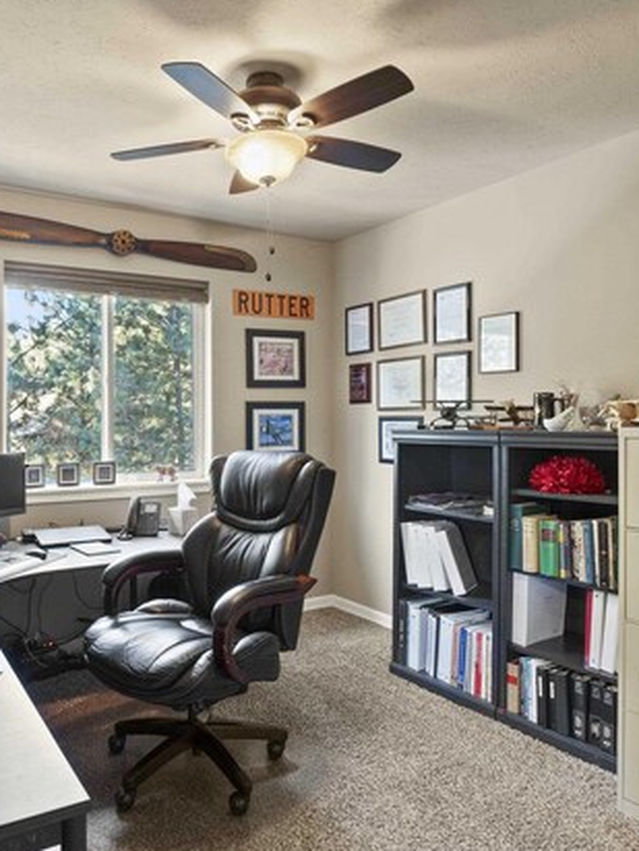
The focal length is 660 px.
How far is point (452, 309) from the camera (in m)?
3.551
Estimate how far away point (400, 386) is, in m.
3.882
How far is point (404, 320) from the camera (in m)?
3.873
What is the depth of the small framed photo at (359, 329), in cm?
421.5
